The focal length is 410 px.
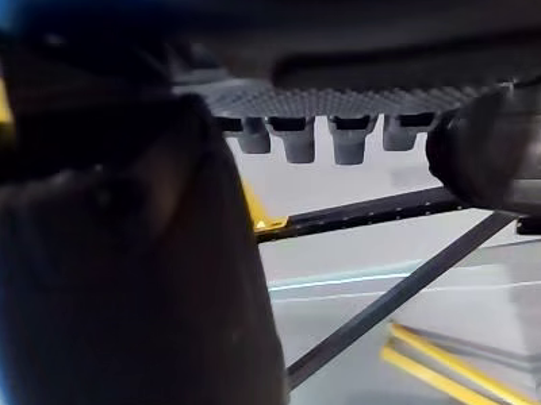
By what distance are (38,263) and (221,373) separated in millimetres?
30

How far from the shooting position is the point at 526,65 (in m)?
0.059

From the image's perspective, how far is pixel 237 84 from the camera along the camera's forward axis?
0.063 m

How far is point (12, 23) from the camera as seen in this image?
0.054 meters

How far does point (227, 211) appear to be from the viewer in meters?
0.065

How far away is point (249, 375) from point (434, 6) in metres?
0.061

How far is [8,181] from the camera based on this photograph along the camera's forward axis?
50 millimetres

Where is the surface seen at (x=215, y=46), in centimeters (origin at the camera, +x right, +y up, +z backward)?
(-0.7, 2.1, -5.6)

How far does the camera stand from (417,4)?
0.051m

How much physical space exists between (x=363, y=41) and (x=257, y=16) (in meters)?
0.015

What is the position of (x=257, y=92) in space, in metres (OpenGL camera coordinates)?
(-0.002, 0.018, -0.068)

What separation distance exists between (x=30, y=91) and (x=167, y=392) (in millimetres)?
45

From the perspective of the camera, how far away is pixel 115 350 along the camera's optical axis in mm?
55

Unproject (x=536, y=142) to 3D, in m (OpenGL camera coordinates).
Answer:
(0.167, 0.038, -0.254)

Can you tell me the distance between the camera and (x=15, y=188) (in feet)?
0.162

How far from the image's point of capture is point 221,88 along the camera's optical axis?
6.3 cm

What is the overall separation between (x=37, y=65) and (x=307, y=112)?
46mm

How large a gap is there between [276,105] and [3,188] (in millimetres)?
45
